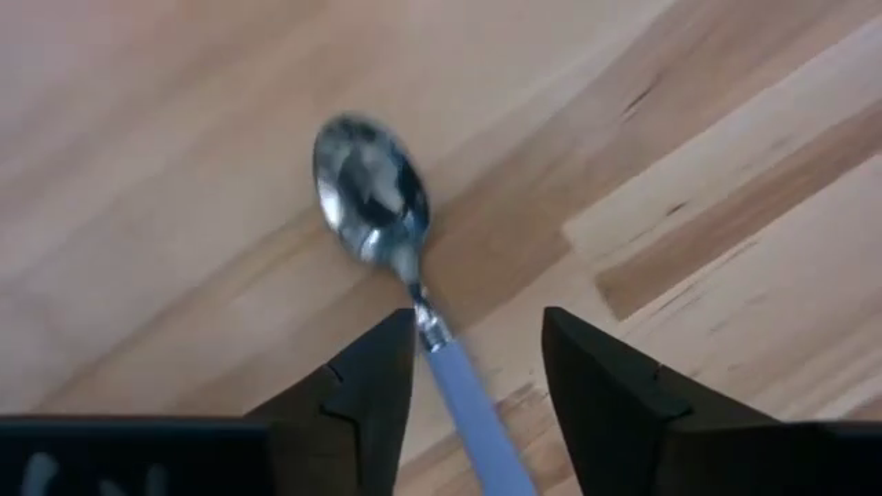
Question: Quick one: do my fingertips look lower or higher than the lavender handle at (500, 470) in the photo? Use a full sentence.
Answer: The fingertips are higher in the photo.

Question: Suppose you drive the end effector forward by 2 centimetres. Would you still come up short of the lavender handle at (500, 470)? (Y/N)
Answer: Y

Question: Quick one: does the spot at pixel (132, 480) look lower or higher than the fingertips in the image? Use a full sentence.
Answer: In the image, the spot at pixel (132, 480) appears lower than the fingertips.

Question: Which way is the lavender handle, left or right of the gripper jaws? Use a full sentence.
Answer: With respect to the fingers, the lavender handle is located on the right.

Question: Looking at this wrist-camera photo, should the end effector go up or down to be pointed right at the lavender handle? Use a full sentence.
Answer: Judging by the wrist camera, the tool tip reaches alignment with the lavender handle by moving down.

